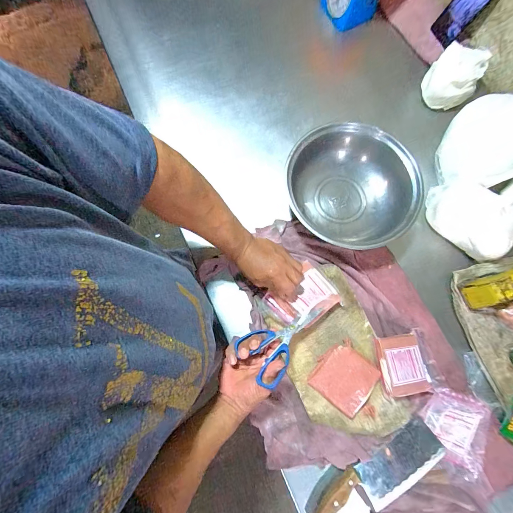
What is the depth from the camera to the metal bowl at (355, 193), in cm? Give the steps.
Edges: (286, 185), (423, 185)
Actual size parallel to the image plane: about 29.5 cm
Size in the image = 423 - 286 = 137 px
Focal length: about 270 px
Distance from the camera = focal length * actual size / size in the image = 270 * 29.5 / 137 = 58.1 cm
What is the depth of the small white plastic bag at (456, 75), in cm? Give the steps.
Edges: (469, 47), (434, 110)
Actual size parallel to the image plane: about 17.2 cm
Size in the image = sqrt((469 - 434)^2 + (110 - 47)^2) = 72 px
Distance from the camera = focal length * actual size / size in the image = 270 * 17.2 / 72 = 64.5 cm
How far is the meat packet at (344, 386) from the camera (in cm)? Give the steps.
Edges: (319, 360), (368, 399)
Actual size parallel to the image plane: about 11.6 cm
Size in the image = sqrt((368 - 319)^2 + (399 - 360)^2) = 63 px
Distance from the camera = focal length * actual size / size in the image = 270 * 11.6 / 63 = 49.7 cm
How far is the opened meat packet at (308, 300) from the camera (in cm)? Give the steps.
Edges: (279, 321), (327, 279)
Actual size parallel to the image plane: about 12.3 cm
Size in the image = sqrt((327 - 279)^2 + (321 - 279)^2) = 64 px
Distance from the camera = focal length * actual size / size in the image = 270 * 12.3 / 64 = 51.9 cm
